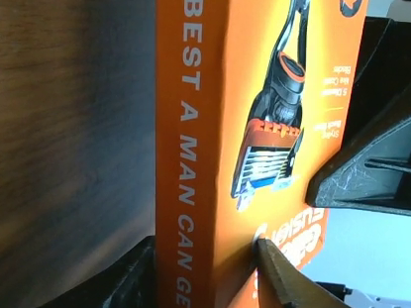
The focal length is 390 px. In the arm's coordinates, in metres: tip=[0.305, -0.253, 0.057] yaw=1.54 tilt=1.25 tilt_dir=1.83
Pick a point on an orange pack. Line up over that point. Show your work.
Orange pack: pixel (235, 119)
Where the gripper would land: (95, 217)
Gap right in the picture ~ -0.011 m, ignoring height (the point only appears right of the landing spot because of the viewpoint)
Gap up in the picture ~ 0.059 m
Picture right, in the arm's axes = (cos(yaw), sin(yaw)) = (cos(1.54), sin(1.54)) = (0.031, 1.000)
Picture up, in the arm's axes = (-sin(yaw), cos(yaw)) = (-1.000, 0.031)
Move = gap right * picture right + gap up * picture up = -0.011 * (0.031, 1.000) + 0.059 * (-1.000, 0.031) = (-0.059, -0.009) m
New position = tip + move = (0.305, -0.253) + (-0.059, -0.009) = (0.246, -0.262) m
Length of the move = sqrt((-0.059)**2 + (-0.009)**2) = 0.060 m
Lined up to begin with (within 0.02 m)? 0.060 >= 0.02, so no
